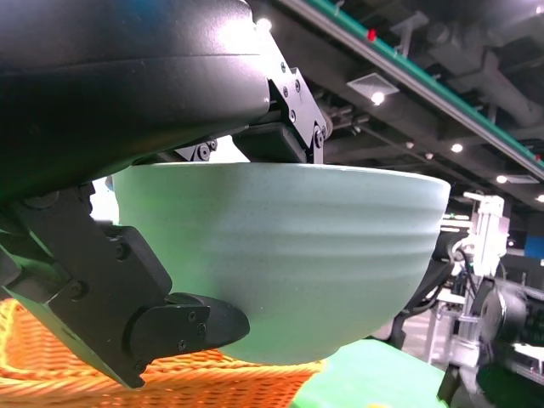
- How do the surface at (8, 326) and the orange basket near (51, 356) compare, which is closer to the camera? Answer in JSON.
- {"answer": "surface at (8, 326)"}
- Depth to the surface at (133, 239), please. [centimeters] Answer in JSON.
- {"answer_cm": 9.8}
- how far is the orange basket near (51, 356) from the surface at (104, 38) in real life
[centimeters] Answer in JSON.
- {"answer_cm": 40.0}
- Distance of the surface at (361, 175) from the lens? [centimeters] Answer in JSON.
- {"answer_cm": 13.9}
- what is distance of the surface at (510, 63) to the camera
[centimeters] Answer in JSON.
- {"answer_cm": 372.6}
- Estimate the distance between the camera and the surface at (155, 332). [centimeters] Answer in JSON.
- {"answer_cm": 10.5}
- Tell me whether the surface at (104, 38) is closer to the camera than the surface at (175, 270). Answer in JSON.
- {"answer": true}
